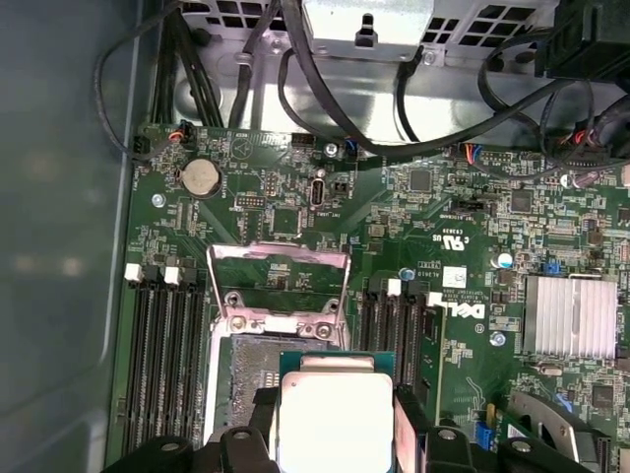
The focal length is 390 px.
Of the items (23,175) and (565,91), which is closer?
(23,175)

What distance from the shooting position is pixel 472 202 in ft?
0.695

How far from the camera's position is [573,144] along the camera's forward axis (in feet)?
0.712

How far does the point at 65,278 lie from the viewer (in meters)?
0.170

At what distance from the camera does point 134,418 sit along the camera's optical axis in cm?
21.1

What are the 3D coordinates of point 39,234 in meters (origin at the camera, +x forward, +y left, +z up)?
(0.151, 0.107, 0.003)

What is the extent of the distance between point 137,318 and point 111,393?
1.79 inches

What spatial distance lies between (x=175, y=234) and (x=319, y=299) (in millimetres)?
88

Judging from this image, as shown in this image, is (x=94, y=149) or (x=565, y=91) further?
(x=565, y=91)

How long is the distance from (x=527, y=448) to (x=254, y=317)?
137mm

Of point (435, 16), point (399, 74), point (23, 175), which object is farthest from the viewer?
point (399, 74)

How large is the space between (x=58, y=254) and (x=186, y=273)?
0.056 m

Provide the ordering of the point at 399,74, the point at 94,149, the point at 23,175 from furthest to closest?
the point at 399,74, the point at 94,149, the point at 23,175

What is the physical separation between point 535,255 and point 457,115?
0.094 meters

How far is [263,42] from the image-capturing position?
23.7 centimetres

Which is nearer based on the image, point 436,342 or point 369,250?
point 436,342

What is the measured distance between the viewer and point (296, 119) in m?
0.230

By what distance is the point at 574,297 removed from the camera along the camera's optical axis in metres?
0.209

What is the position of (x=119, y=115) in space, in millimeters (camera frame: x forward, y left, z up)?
(205, 102, 66)

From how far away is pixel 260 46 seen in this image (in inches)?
9.35

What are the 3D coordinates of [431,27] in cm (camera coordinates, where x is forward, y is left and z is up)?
(21.7, -6.6, 11.9)

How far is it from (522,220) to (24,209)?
0.781 feet

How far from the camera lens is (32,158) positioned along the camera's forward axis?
5.69 inches
